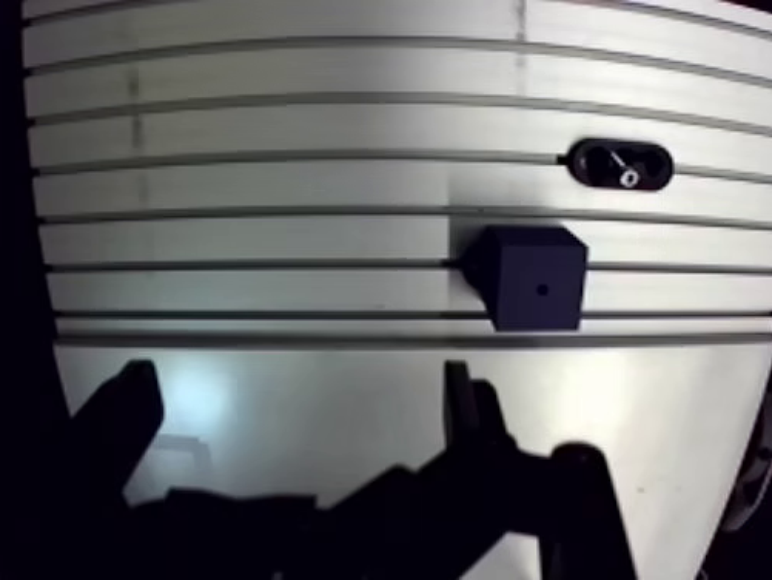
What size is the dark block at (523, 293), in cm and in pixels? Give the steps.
Real span ≈ 8.9 cm
Edge pixels: (523, 227), (523, 330)
Span in the image = 330 - 227 = 103 px
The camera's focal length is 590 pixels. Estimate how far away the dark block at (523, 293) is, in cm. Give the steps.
Distance from the camera = focal length × real span / span in the image = 590 × 8.9 / 103 = 51.0 cm
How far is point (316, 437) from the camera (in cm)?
59.3
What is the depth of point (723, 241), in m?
0.542
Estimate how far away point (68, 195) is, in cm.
49.8
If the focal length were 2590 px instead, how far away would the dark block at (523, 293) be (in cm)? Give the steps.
Distance from the camera = focal length × real span / span in the image = 2590 × 8.9 / 103 = 223.8 cm
